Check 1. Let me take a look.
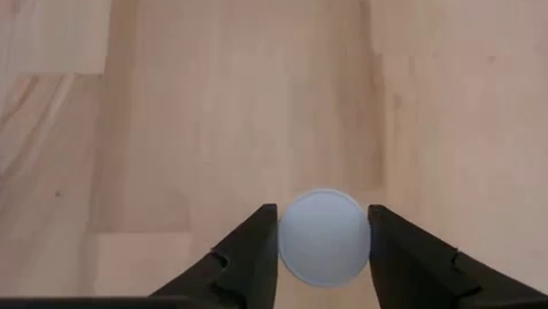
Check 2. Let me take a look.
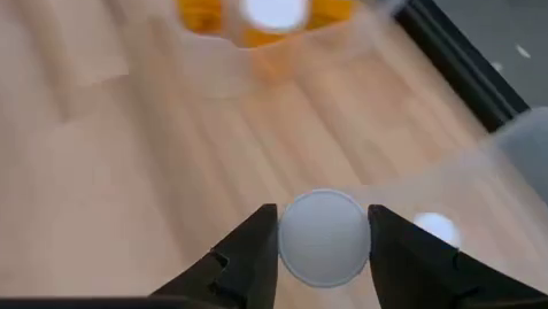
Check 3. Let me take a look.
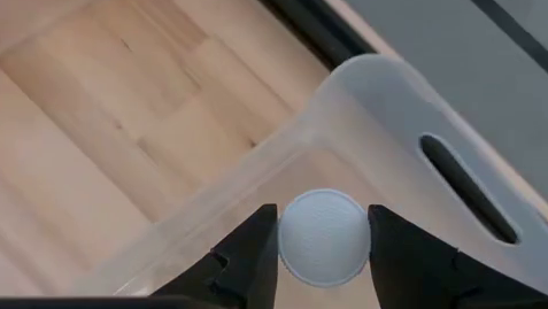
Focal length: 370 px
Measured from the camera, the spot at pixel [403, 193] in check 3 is 20.9 cm away.
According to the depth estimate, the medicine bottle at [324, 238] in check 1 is 9.8 cm from the camera.
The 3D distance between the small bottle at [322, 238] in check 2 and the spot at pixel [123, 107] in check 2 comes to 25.1 cm.
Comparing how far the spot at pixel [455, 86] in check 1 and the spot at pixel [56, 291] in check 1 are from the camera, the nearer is the spot at pixel [56, 291] in check 1.
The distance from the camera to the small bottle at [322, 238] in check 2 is 9.8 cm.
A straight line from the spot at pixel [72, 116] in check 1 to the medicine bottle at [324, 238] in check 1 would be 14.8 cm long.
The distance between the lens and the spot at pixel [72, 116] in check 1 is 18.7 cm.
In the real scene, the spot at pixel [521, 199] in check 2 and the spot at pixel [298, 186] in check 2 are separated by 18.5 cm, point to point.
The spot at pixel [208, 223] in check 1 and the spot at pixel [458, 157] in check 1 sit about 12.8 cm from each other.
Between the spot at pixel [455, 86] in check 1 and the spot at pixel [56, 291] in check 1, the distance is 21.6 cm.
